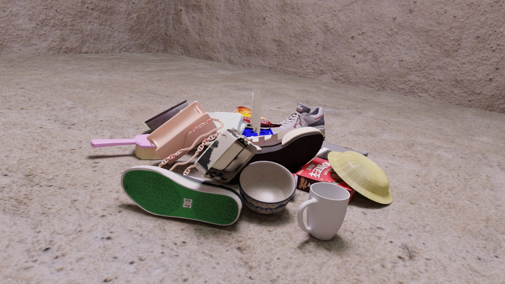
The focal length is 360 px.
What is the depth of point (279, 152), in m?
0.845
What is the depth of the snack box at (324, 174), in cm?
89.5
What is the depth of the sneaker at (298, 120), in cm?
122.9
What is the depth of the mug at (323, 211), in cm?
65.5
